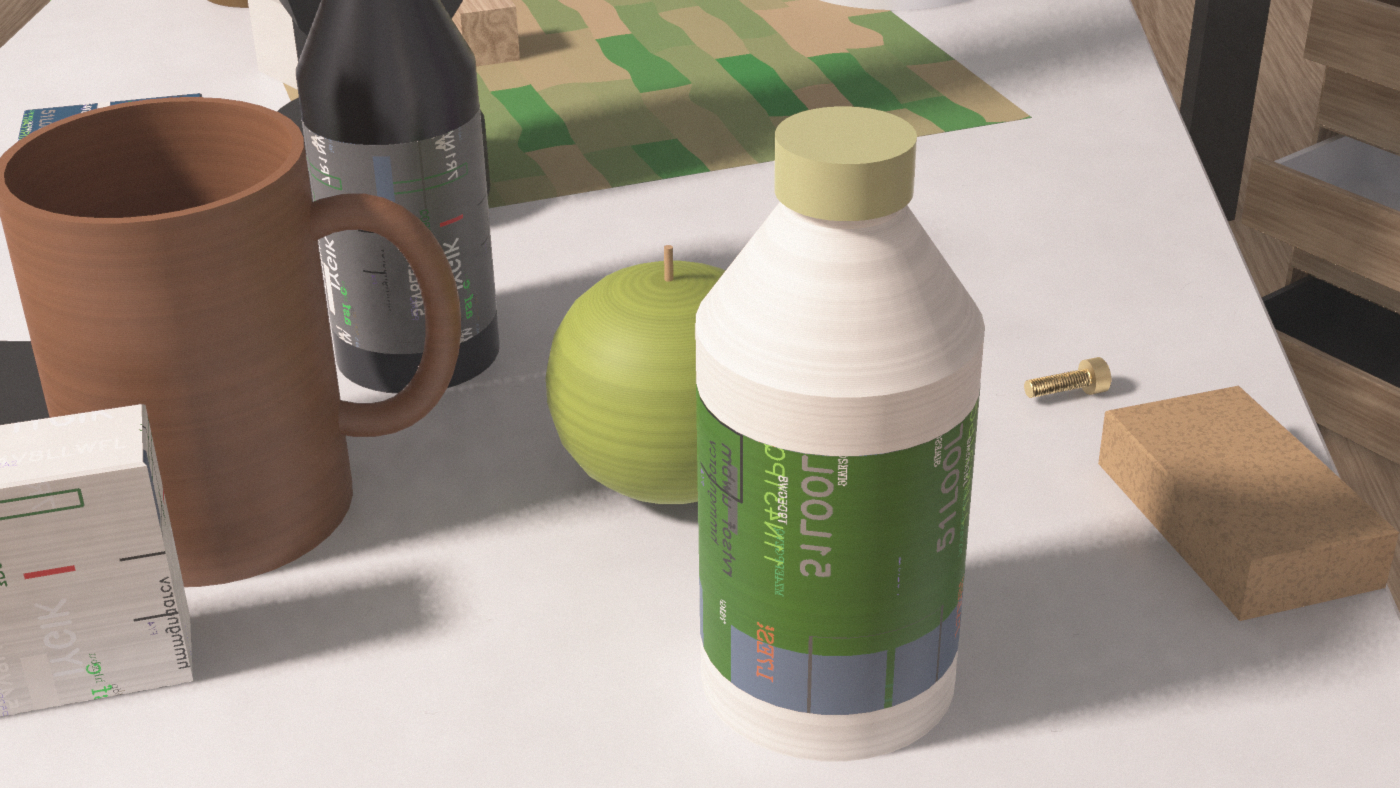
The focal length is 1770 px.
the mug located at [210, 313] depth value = 447 millimeters
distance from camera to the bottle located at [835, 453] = 379 millimeters
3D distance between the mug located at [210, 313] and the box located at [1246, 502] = 278 millimeters
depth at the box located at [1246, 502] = 480 millimeters
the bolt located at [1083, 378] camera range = 561 millimeters
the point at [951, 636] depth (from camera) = 427 millimeters
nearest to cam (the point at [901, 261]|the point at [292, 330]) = the point at [901, 261]
